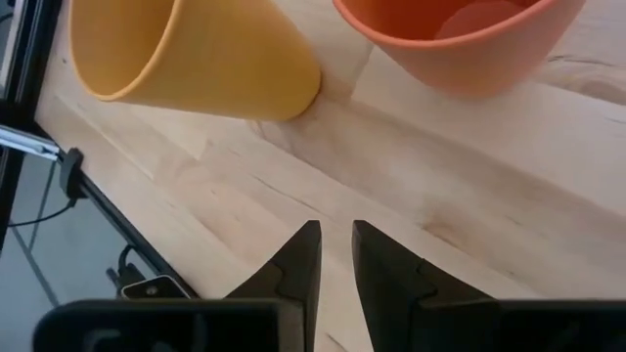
How far would the fingers have to move in a straight line to touch the orange-red cup at x=468, y=44? I need it in m. Number only.
Answer: 0.067
What side-to-side motion aligns the claw with the yellow-orange cup at x=211, y=57? I need it in m. Number only. Positive means left.
Answer: +0.051
How far is the yellow-orange cup at x=211, y=57 from where the picture was taken? I need it in m. Number only.
Answer: 0.130
Where does the yellow-orange cup at x=211, y=57 lie vertically with respect to the gripper's line of approach, according to the wrist camera? I need it in m. Number only. Use signs: + is up.
Answer: +0.057
